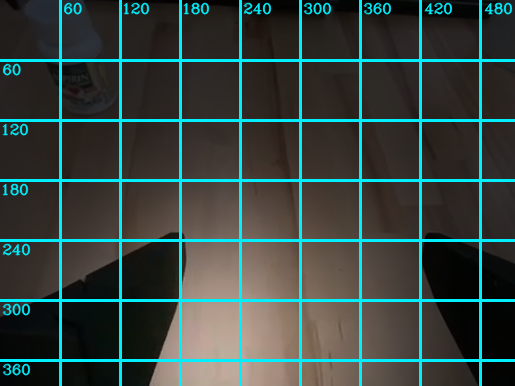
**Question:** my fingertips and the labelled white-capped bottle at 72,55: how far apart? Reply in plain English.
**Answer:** I'd put it at 281 mm.

